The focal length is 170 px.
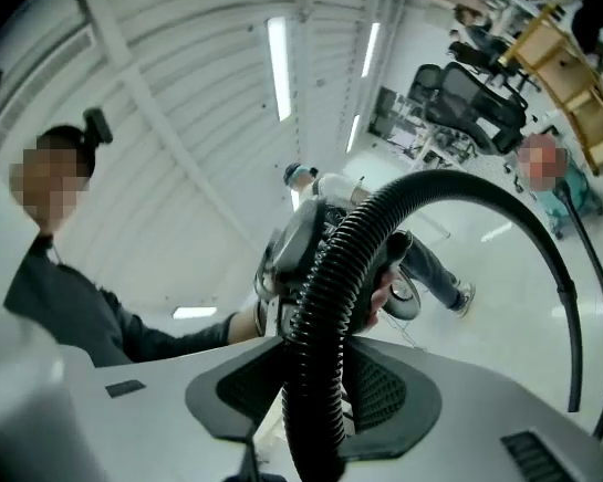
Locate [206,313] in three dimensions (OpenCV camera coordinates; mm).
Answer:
(-1910, 1401, 2929)

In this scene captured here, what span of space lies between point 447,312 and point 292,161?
3628mm

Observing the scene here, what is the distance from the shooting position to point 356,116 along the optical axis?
361.0 centimetres

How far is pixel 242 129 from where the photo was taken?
2.045 meters

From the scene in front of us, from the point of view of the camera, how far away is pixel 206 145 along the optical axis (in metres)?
1.757

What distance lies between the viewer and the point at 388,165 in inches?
188.94

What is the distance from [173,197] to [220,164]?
75.4cm

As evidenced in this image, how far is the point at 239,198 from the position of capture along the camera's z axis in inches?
108.54

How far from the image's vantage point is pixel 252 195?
3.002 meters

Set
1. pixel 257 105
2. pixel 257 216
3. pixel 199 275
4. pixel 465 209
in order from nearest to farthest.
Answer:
pixel 465 209
pixel 257 105
pixel 199 275
pixel 257 216

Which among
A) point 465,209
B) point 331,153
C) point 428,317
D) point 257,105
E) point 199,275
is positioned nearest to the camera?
point 428,317

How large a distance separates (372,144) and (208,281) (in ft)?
20.533

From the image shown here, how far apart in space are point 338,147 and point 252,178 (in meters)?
3.382

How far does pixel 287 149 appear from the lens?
309.2cm

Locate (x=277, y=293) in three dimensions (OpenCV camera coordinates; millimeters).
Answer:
(-27, 56, 174)

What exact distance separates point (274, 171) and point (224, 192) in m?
1.185

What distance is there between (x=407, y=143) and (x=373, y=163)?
2.557m

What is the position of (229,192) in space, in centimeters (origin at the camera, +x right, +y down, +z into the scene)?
(-112.4, -76.0, 251.3)

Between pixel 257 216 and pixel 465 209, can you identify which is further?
pixel 257 216

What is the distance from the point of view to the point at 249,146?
2.322 meters

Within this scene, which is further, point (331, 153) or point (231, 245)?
point (331, 153)

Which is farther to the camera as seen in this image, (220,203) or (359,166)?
(359,166)

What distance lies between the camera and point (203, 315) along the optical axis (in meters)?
2.859
